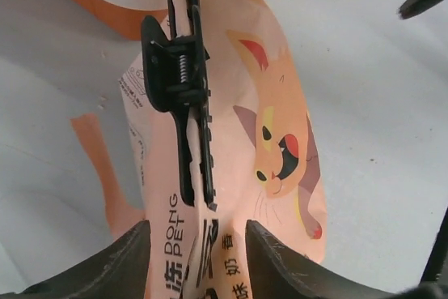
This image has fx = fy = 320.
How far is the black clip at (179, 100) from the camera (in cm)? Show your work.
Physical span ≈ 2.2 cm
Opposite edges: (151, 103), (208, 98)
Apparent span = sqrt((208 - 151)^2 + (103 - 98)^2) = 57 px
Depth = focal length * physical span / apparent span = 320 * 2.2 / 57 = 12.4 cm
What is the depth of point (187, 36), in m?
0.123
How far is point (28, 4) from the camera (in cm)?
28.1
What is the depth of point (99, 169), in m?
0.269
